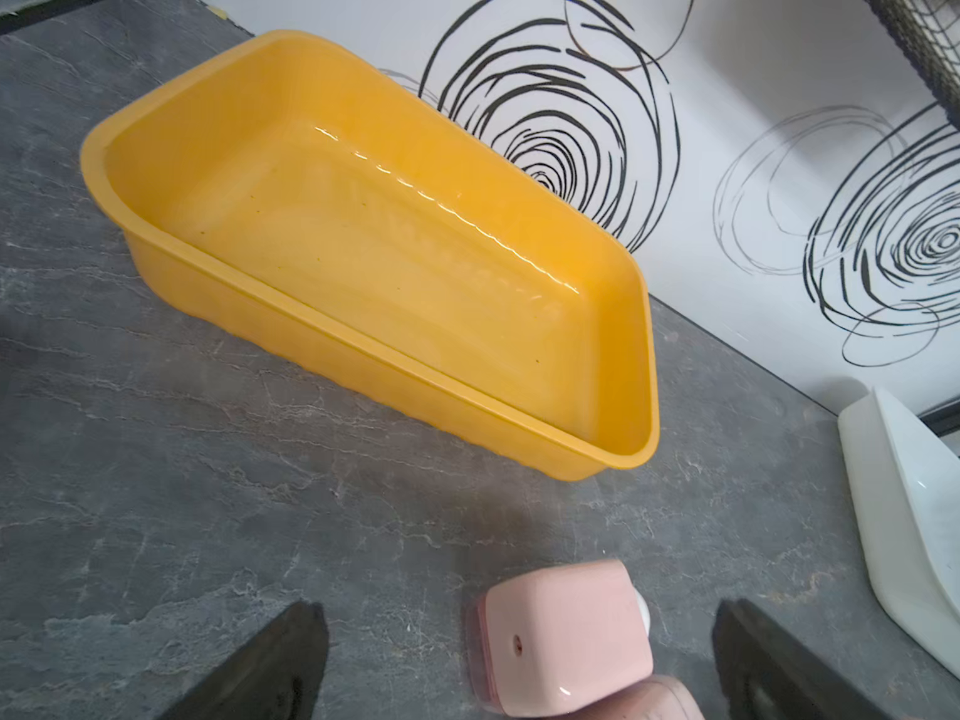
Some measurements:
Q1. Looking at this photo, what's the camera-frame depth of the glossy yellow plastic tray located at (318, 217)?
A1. around 32.6cm

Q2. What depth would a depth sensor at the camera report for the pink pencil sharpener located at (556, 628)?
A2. around 18.5cm

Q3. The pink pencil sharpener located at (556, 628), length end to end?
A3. around 10.1cm

